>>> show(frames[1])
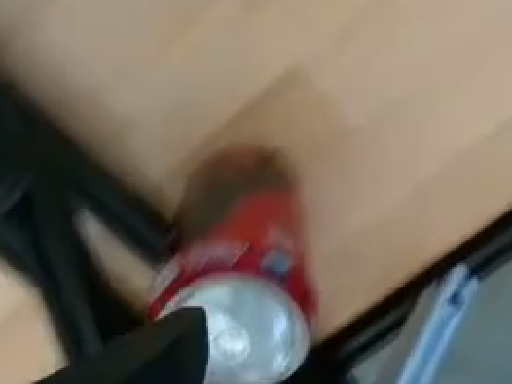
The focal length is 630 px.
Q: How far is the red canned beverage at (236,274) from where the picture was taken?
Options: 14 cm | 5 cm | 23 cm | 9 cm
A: 23 cm
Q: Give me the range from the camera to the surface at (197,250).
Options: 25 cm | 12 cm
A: 25 cm
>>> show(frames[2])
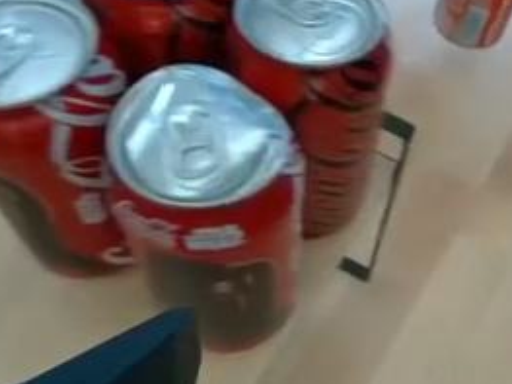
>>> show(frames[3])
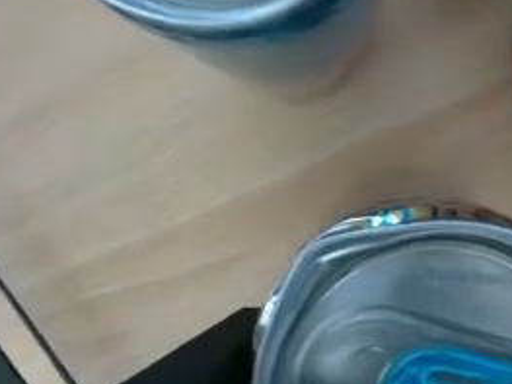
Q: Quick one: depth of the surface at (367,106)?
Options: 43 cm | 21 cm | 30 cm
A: 21 cm
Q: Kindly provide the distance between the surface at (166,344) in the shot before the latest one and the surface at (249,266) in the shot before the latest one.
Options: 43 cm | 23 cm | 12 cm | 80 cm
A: 12 cm
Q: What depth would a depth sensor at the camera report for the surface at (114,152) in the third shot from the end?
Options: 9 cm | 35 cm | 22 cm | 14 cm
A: 35 cm
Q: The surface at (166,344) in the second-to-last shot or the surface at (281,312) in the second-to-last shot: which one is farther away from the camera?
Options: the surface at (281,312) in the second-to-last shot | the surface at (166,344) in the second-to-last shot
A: the surface at (281,312) in the second-to-last shot
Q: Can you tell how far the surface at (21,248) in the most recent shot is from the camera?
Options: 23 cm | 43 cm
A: 23 cm
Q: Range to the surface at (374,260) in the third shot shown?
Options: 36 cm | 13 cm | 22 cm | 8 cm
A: 8 cm
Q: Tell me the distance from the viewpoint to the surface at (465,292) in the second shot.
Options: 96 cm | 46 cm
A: 46 cm
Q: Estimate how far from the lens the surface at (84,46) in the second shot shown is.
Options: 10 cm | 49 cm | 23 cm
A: 23 cm
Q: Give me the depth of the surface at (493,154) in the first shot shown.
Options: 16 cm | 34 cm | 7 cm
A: 34 cm
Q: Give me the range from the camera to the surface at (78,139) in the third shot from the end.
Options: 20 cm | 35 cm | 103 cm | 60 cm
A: 35 cm
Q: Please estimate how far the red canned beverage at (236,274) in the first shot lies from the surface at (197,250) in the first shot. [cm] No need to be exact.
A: 2 cm
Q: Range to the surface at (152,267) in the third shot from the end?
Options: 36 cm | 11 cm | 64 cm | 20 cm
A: 36 cm
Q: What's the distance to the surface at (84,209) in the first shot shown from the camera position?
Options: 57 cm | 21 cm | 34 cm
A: 34 cm
